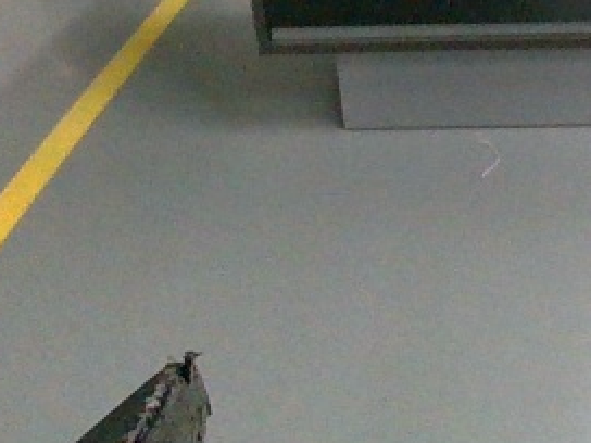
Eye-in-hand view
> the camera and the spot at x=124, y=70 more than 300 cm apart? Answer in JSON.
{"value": false}
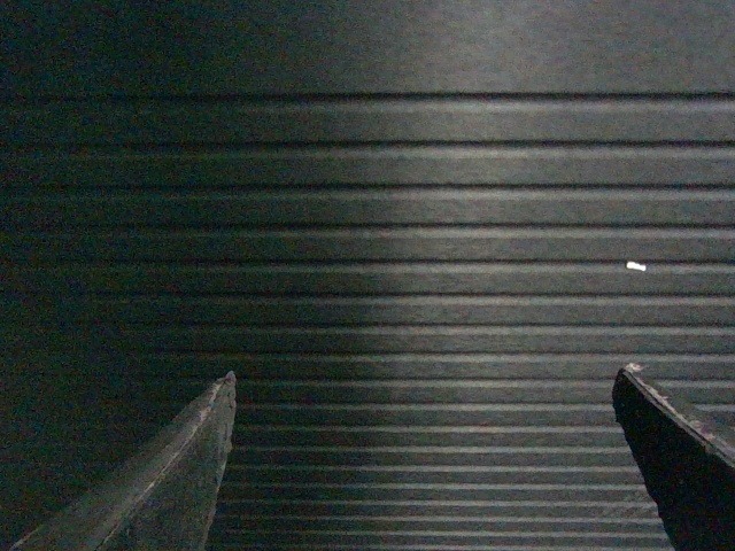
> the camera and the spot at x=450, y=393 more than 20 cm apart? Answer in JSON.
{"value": true}
